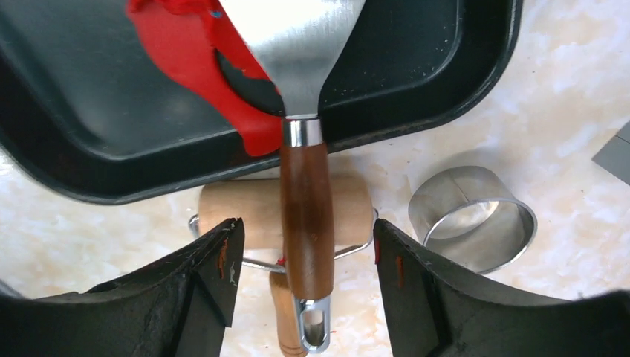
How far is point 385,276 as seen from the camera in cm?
12.4

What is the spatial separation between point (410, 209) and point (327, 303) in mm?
93

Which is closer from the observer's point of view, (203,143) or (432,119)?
(432,119)

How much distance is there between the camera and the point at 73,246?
223 mm

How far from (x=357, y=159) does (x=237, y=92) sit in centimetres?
8.0

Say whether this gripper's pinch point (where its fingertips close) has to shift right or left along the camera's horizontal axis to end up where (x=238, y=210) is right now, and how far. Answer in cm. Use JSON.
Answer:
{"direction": "left", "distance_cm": 3.6}

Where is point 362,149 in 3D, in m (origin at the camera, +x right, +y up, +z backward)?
(0.028, 0.019, -0.193)

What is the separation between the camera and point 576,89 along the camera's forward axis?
0.180 metres

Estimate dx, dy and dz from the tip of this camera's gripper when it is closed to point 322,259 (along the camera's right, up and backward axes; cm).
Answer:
(0.7, -1.6, 0.0)

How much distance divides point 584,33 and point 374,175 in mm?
130

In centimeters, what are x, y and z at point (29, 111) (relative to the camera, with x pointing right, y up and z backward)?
(-14.1, 3.4, -15.7)

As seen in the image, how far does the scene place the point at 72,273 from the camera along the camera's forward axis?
0.238 metres

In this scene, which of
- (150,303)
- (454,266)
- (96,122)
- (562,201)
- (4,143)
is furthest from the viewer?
(562,201)

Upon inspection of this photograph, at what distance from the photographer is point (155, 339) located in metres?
0.066

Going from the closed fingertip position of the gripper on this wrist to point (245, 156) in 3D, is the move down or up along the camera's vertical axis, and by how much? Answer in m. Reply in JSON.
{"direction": "up", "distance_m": 0.033}

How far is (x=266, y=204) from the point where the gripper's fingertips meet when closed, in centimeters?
3.0

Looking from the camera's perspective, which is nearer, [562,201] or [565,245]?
[562,201]

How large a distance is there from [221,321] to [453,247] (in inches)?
7.44

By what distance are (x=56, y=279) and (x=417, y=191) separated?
274mm

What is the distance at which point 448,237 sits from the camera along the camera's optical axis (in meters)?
0.243

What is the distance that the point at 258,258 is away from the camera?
23.9 centimetres

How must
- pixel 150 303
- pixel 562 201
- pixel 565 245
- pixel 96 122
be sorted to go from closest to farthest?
pixel 150 303 < pixel 96 122 < pixel 562 201 < pixel 565 245

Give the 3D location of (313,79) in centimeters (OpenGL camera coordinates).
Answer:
(-0.1, 4.2, -13.4)

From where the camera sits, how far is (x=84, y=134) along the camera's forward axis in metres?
0.174

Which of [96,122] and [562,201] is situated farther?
[562,201]

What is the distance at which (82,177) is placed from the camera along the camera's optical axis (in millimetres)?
171
